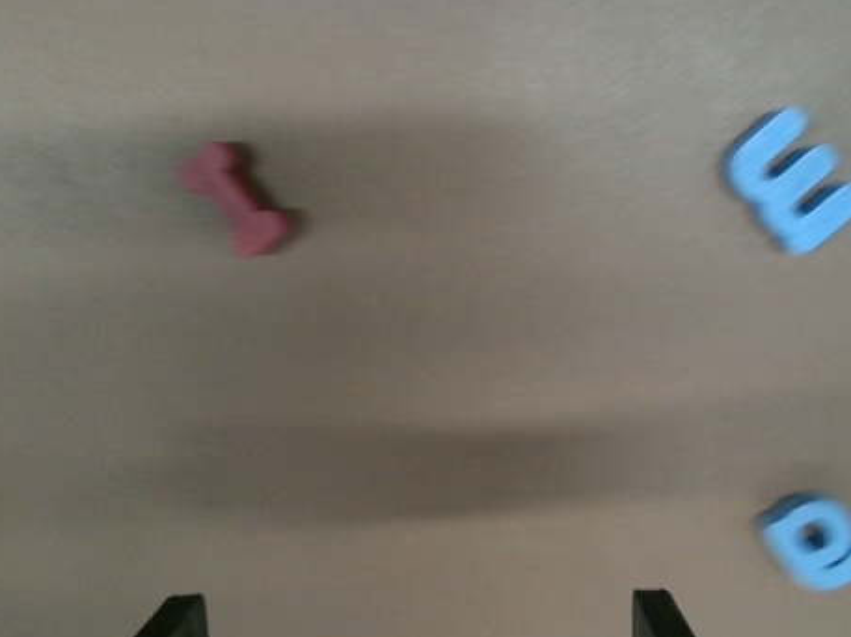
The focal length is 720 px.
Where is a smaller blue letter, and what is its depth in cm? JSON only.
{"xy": [818, 539], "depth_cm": 22.9}
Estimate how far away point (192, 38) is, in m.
0.200
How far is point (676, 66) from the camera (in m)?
0.197
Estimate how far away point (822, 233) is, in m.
0.200
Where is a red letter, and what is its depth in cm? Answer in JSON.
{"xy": [239, 200], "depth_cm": 20.4}
